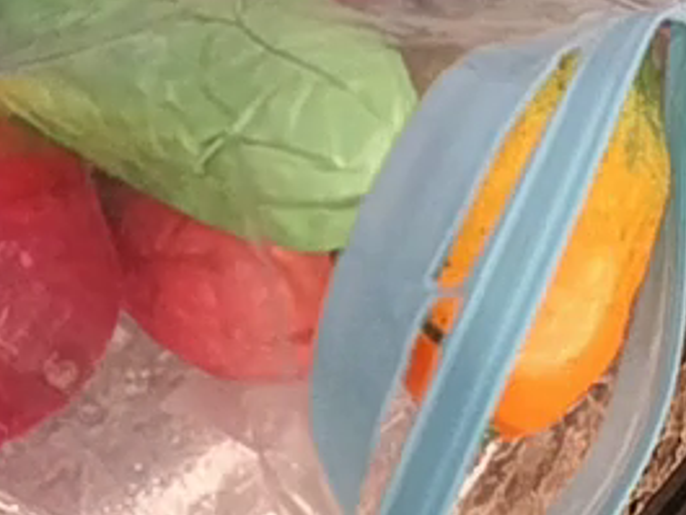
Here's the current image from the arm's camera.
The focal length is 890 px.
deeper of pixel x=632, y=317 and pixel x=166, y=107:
Pixel x=632, y=317.
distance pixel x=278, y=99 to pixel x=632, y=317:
7 cm.
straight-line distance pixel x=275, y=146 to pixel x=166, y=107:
2 cm.
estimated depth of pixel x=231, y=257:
14 cm.
